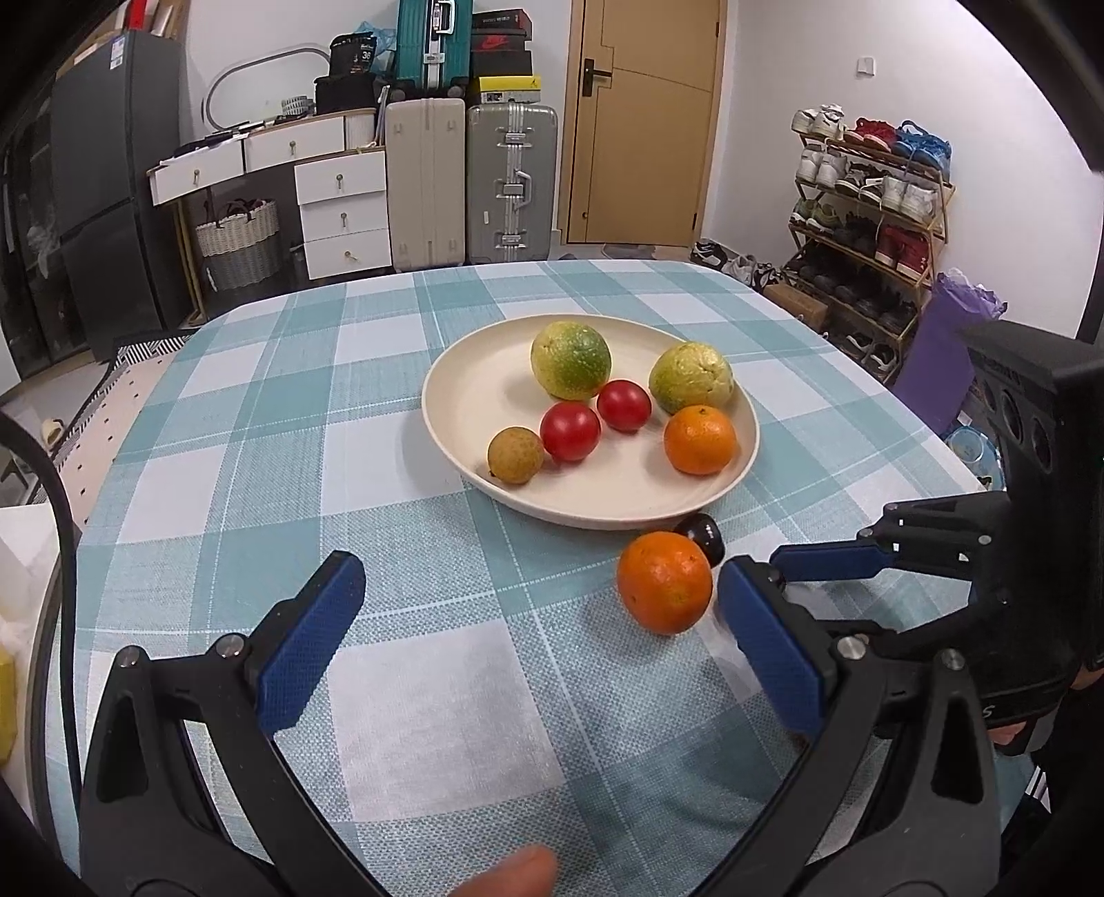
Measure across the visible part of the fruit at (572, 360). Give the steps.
Actual size: about 4.7 cm
Endpoints: (530, 360), (610, 360)
Size in pixels = 610 - 530 = 80 px
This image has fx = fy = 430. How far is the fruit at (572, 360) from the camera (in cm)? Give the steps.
Depth = focal length * actual size / size in pixels = 430 * 4.7 / 80 = 25.3 cm
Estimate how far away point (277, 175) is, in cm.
128.6
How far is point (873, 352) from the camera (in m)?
1.233
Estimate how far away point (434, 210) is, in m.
1.407
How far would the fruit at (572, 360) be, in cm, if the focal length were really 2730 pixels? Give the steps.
Depth = focal length * actual size / size in pixels = 2730 * 4.7 / 80 = 160.4 cm
